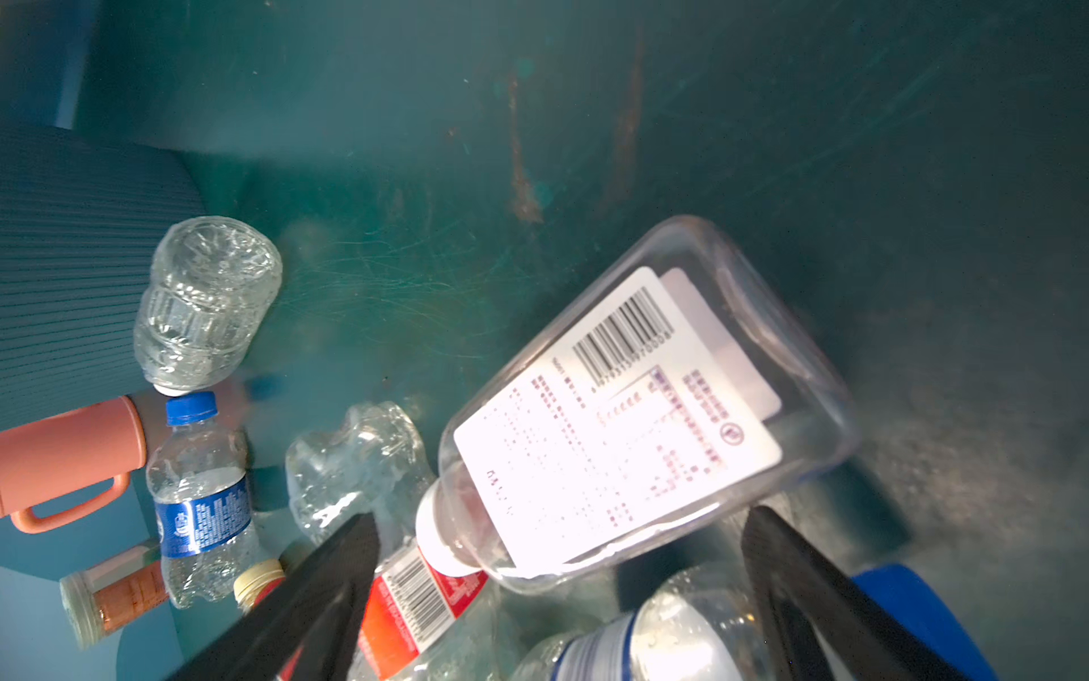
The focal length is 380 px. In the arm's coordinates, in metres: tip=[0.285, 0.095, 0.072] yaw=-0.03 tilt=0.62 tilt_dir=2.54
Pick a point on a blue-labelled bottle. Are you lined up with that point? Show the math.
Blue-labelled bottle: pixel (198, 486)
Going straight down, the gripper lands at: (582, 482)
Gap right in the image: about -0.335 m
Gap up in the image: about -0.106 m
Image right, in the arm's axes = (cos(yaw), sin(yaw)) = (cos(-0.03), sin(-0.03)) = (1.000, -0.030)
Image up, in the arm's axes = (-sin(yaw), cos(yaw)) = (0.030, 1.000)
Move = gap right * image right + gap up * image up = -0.335 * (1.000, -0.030) + (-0.106) * (0.030, 1.000) = (-0.338, -0.096) m
Goal = tip + move = (0.285, 0.095) + (-0.338, -0.096) = (-0.053, -0.001) m
Length of the move = sqrt((-0.338)^2 + (-0.096)^2) = 0.351 m
Lined up (within 0.02 m)? 0.351 >= 0.02, so no
